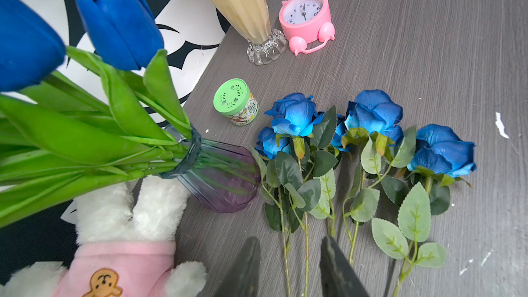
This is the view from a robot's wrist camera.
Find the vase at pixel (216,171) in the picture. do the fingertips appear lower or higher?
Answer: Lower.
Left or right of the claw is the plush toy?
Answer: Left.
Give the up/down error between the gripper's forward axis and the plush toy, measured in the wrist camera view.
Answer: 17.6 centimetres down.
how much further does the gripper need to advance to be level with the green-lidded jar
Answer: 27.5 centimetres.
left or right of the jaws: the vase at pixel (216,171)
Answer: Left.
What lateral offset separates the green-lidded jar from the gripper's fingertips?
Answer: 8.8 centimetres to the left.
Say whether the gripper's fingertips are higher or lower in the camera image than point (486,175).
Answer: Lower.
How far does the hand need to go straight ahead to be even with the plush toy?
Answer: 8.1 centimetres.
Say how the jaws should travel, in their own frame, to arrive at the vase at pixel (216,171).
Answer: 8.2 centimetres to the left, 5.8 centimetres down, 13.4 centimetres forward.
